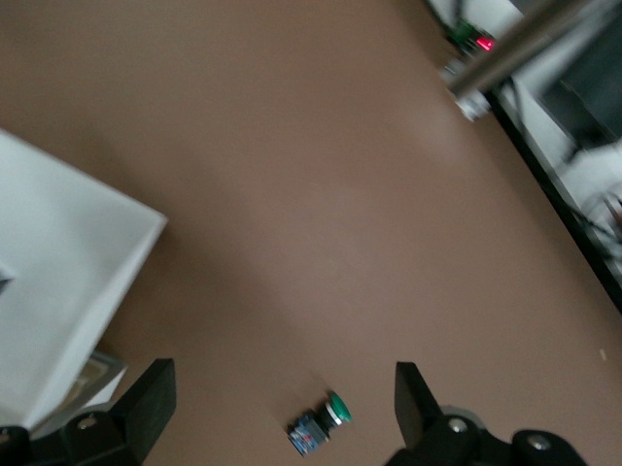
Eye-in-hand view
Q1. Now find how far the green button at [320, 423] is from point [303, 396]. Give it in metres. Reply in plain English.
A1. Roughly 0.040m in a straight line.

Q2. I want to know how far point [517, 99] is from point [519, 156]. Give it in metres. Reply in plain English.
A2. They're about 0.082m apart.

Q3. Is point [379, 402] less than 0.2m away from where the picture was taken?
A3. Nope.

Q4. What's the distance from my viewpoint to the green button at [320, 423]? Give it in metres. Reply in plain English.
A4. It's about 0.472m away.

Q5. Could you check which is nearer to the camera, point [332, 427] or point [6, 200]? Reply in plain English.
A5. point [6, 200]

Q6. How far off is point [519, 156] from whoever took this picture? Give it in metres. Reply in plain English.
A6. 0.533m, roughly.

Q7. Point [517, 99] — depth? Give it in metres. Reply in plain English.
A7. 0.531m or so.

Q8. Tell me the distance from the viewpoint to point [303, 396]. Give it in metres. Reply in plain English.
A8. Its depth is about 0.496m.

